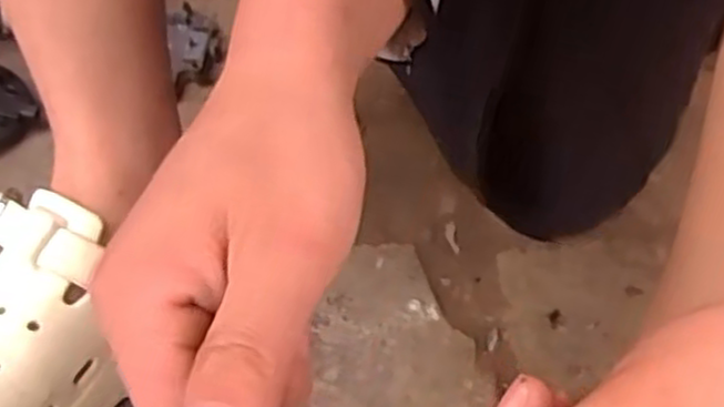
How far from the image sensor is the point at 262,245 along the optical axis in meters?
0.19

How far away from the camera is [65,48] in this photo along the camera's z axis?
36.3cm

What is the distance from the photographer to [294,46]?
0.746 feet

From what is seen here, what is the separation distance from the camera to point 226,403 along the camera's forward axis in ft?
0.57

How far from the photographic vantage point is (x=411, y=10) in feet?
0.95

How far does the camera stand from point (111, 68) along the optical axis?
1.234ft

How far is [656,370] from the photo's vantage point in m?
0.15

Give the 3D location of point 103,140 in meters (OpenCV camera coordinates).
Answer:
(-0.128, -0.031, 0.392)

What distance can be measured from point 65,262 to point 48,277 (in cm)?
1.1

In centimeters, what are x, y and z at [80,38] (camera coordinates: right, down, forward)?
(-12.8, -7.4, 36.3)

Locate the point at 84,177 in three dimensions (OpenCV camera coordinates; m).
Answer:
(-0.140, -0.013, 0.399)

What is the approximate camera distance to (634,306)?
1.664 ft

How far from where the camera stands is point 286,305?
18.8cm
